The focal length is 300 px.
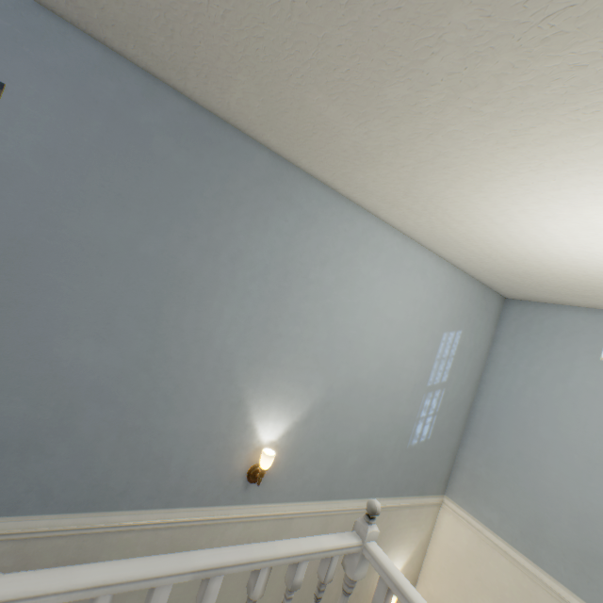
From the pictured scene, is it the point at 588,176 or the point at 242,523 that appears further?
the point at 242,523

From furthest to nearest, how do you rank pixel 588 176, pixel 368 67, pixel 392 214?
1. pixel 392 214
2. pixel 588 176
3. pixel 368 67

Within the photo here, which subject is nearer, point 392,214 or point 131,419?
point 131,419

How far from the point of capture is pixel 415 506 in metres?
3.26

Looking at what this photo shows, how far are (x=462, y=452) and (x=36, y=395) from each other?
3.98 m

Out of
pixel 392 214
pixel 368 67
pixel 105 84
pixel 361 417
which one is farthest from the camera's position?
pixel 361 417

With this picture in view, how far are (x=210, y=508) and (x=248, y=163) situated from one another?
92.4 inches

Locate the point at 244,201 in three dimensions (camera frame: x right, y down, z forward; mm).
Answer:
(-366, -645, 1938)

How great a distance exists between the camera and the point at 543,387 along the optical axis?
306 cm

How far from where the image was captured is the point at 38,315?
1.51 meters

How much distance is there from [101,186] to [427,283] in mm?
2646

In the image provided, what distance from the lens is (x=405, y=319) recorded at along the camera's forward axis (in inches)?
111

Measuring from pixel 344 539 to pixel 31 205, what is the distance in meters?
2.00

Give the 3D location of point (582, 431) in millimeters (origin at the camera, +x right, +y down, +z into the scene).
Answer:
(2552, 1176, 2736)

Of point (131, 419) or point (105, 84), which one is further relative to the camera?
point (131, 419)

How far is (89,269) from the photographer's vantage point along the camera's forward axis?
1589 millimetres

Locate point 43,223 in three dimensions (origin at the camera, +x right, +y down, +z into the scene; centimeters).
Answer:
(-126, -38, 147)

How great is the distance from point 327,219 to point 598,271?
1.95 meters

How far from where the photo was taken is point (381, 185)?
195 centimetres

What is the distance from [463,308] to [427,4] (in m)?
2.89

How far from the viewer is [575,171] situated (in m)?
1.29

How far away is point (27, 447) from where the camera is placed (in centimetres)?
156

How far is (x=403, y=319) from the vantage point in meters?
2.80
